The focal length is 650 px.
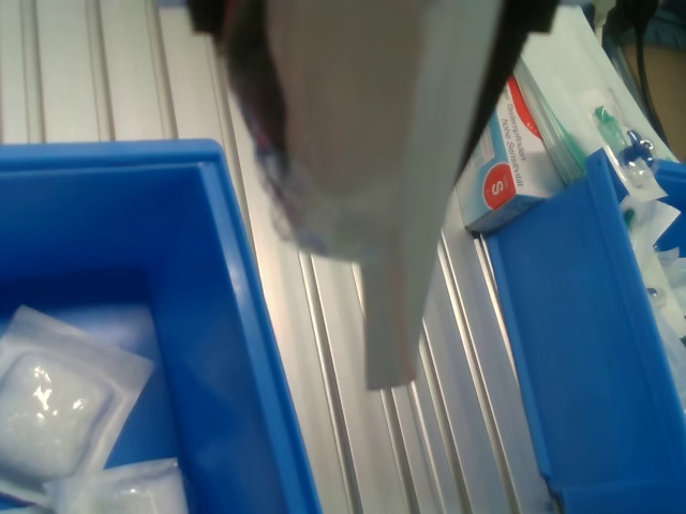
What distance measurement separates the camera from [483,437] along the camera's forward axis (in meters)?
0.458

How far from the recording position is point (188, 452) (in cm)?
35.1

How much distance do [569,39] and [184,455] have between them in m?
0.446

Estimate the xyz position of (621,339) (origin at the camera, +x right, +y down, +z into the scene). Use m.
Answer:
(0.176, 0.057, 0.417)

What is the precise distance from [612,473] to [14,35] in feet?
1.520

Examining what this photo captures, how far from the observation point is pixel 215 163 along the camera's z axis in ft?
0.945

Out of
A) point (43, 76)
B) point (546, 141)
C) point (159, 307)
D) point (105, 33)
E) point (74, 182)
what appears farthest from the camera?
point (546, 141)

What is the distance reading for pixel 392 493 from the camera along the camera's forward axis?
0.408 m

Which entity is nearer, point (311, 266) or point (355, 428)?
point (355, 428)

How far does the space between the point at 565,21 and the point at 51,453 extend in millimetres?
507

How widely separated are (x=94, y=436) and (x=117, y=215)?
0.108 m

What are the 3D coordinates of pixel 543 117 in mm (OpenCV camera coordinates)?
(155, -103, 509)

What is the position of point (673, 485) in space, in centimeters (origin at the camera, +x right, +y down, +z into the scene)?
(19.0, 13.6, 37.9)

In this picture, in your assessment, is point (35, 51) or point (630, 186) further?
point (630, 186)

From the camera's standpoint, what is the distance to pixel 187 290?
31.9cm

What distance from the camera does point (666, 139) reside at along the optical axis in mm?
728

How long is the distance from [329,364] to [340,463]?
60mm

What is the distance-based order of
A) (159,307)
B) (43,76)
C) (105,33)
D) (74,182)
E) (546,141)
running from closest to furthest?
(74,182) → (159,307) → (43,76) → (105,33) → (546,141)

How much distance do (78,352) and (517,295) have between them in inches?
12.57

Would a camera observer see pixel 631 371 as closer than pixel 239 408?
No

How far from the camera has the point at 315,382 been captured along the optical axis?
0.411 meters

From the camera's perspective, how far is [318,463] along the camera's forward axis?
392mm

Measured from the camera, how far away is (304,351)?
41.5 centimetres
